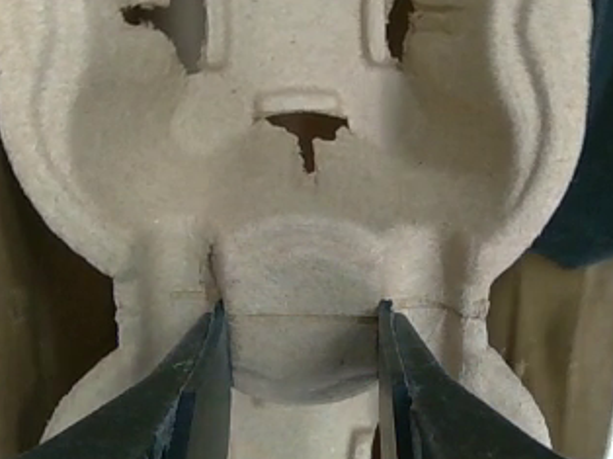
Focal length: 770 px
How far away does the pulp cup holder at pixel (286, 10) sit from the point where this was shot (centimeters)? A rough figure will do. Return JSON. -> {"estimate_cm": 15}
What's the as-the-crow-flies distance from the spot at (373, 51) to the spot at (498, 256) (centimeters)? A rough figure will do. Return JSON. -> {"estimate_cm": 5}
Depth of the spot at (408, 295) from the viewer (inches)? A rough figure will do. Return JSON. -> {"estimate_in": 6}
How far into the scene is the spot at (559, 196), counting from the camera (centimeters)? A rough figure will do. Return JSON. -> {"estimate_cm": 14}
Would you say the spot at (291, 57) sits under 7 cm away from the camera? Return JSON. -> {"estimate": false}
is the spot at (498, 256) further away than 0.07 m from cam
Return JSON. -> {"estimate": true}
